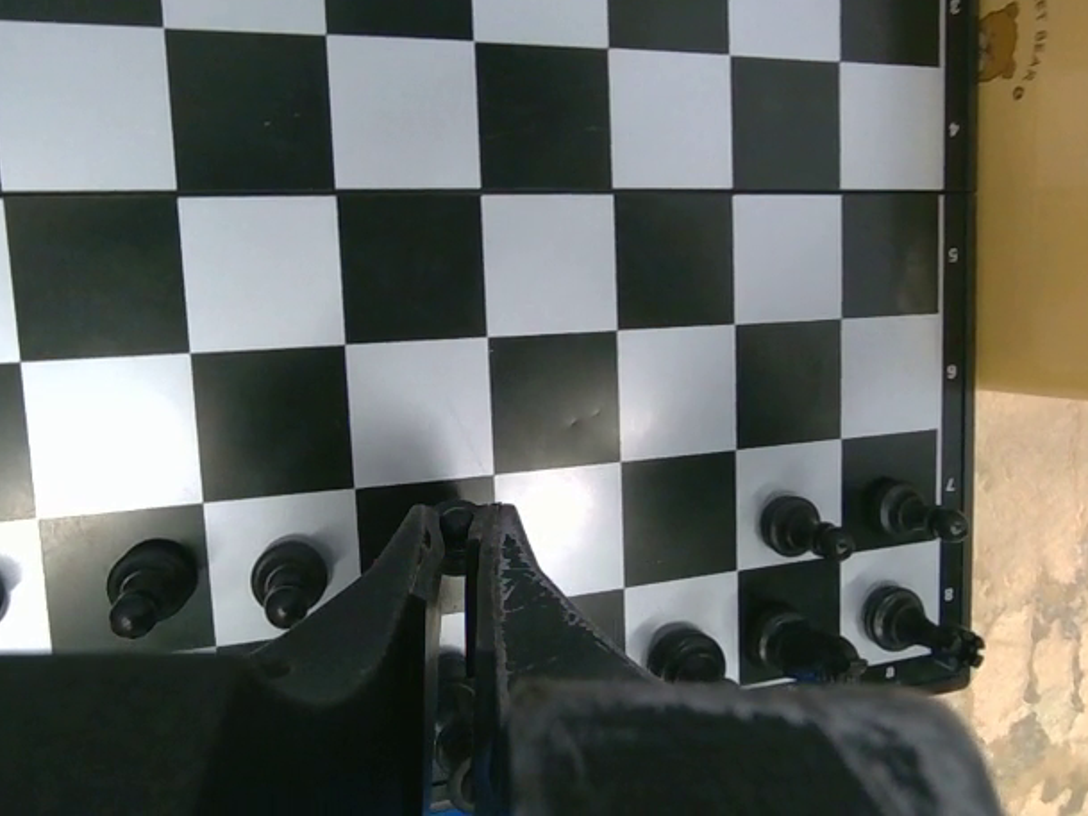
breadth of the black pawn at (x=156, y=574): 2.0 cm.
